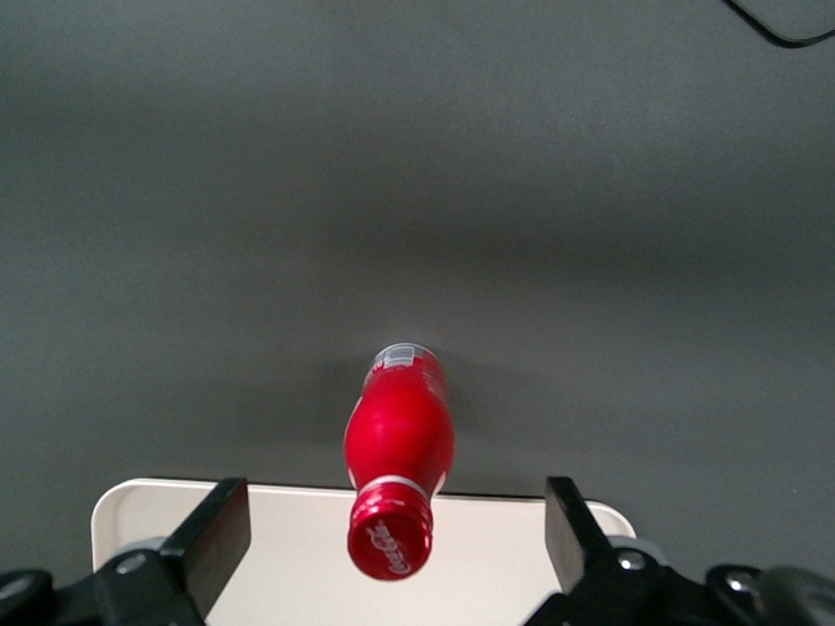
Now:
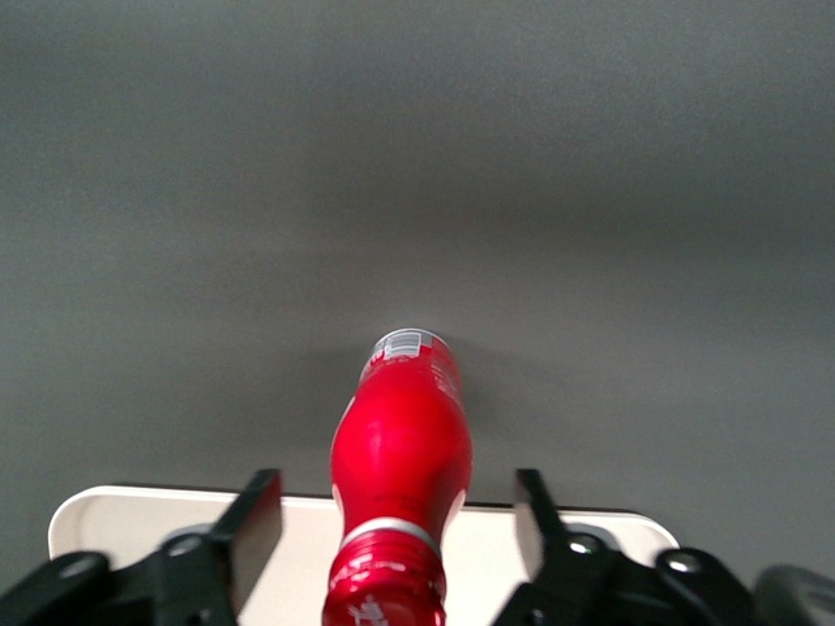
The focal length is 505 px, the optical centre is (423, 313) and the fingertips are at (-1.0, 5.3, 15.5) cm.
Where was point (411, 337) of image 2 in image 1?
[406, 350]
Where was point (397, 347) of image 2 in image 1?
[394, 358]
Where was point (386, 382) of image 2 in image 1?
[386, 386]
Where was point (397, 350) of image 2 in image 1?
[394, 360]
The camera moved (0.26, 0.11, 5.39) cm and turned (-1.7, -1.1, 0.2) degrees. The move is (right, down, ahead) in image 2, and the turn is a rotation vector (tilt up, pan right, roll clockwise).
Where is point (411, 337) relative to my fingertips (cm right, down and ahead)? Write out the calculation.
Match in image 1: (406, 350)
Lens distortion: small
Without the rotation = (406, 350) rotated by (1.7, 1.1, -0.2) degrees = (416, 335)
Disparity in x = 416 - 411 = 5 px, too small to triangulate
Depth ~ 26.7 cm
Right of the camera = (x - centre x) * depth / focal length = (411 - 423) * 26.7 / 505 = -0.6 cm
Down from the camera = (y - centre y) * depth / focal length = (337 - 313) * 26.7 / 505 = 1.3 cm
Offset = (right, down, depth) - fingertips = (-0.6, 1.3, 26.7) - (-1.0, 5.3, 15.5) = (0.4, -4.0, 11.2) cm
If I closed now, would that point be between the fingertips? no
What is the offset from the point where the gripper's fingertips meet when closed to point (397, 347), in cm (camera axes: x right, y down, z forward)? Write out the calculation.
Match in image 1: (394, 358)
Lens distortion: small
Without the rotation = (394, 358) rotated by (1.7, 1.1, -0.2) degrees = (404, 343)
Disparity in x = 404 - 397 = 7 px, too small to triangulate
Depth ~ 24.5 cm
Right of the camera = (x - centre x) * depth / focal length = (397 - 423) * 24.5 / 505 = -1.3 cm
Down from the camera = (y - centre y) * depth / focal length = (347 - 313) * 24.5 / 505 = 1.6 cm
Offset = (right, down, depth) - fingertips = (-1.3, 1.6, 24.5) - (-1.0, 5.3, 15.5) = (-0.3, -3.7, 9.0) cm
If I closed now, would that point be between the fingertips? no
